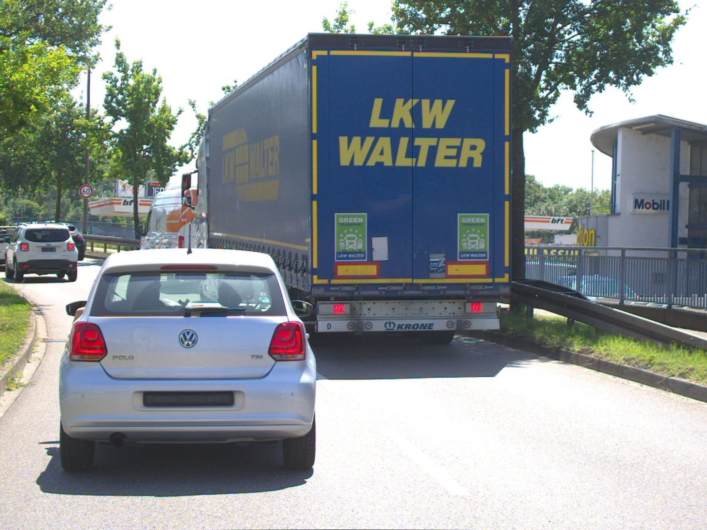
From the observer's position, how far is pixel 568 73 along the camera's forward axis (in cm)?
2447

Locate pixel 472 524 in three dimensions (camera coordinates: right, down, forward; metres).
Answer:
(0.65, 1.40, 8.26)

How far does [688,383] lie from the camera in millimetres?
15018

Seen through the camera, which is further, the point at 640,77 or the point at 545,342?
the point at 640,77

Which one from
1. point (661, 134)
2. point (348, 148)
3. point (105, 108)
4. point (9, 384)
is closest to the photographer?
point (9, 384)

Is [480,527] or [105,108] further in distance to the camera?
[105,108]

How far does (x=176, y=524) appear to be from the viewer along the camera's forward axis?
8296mm

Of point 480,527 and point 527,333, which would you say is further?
point 527,333

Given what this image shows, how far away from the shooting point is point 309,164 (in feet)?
64.5

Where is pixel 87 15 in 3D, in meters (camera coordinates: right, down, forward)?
(-5.88, -5.49, 33.41)

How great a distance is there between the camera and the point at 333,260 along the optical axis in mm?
18291

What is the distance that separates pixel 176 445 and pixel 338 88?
32.1 ft

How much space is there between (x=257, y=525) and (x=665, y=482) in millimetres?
3041

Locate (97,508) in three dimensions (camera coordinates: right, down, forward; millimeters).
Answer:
(-1477, 1401, 8740)

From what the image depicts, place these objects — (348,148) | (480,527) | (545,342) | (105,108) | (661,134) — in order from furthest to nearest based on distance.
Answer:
(105,108)
(661,134)
(545,342)
(348,148)
(480,527)

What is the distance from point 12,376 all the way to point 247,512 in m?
7.20

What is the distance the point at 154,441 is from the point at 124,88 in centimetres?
5030

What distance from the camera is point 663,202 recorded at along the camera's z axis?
4964 cm

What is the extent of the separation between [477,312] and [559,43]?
20.3 ft

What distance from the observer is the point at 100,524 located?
8.24 metres

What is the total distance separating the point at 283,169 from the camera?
22.1 metres

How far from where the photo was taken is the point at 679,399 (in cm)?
1469

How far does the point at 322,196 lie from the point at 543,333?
4.42 m
